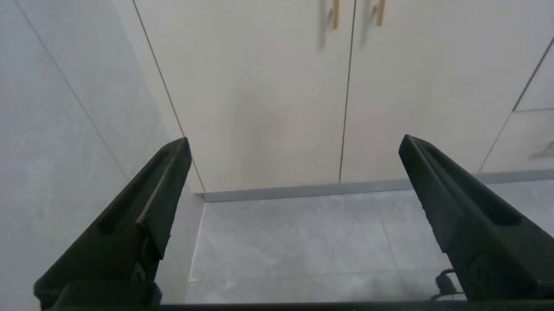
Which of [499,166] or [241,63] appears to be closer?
[241,63]

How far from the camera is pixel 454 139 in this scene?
65.8 centimetres

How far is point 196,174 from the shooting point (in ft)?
2.51

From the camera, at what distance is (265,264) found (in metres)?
0.78

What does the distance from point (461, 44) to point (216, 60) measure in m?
0.44

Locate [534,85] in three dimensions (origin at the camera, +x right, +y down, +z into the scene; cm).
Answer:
(51.8, -15.0, 56.1)

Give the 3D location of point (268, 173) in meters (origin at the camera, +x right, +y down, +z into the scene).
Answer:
(-0.021, 0.035, 0.741)

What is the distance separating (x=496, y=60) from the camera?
0.52m

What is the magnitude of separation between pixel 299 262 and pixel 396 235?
0.963 ft

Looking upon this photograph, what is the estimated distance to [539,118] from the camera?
634mm

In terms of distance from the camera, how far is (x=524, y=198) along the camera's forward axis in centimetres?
82.6

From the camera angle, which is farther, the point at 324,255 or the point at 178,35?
the point at 324,255

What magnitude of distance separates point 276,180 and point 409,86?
0.40m

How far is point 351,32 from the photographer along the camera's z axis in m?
0.48

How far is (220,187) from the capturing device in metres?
0.78

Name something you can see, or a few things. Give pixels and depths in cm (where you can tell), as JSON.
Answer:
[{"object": "floor", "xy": [302, 242], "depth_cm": 81.7}, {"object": "tiled wall", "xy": [70, 130]}]

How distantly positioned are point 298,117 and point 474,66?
349 mm
